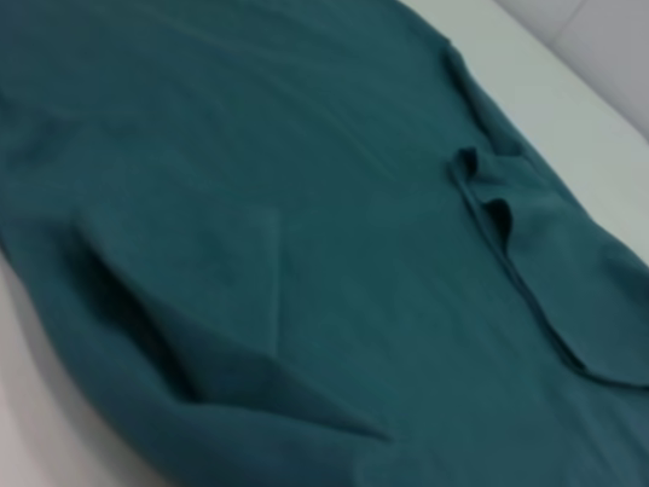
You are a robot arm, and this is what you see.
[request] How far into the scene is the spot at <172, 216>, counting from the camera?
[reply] Roughly 287 mm
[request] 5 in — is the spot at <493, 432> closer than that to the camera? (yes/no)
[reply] No
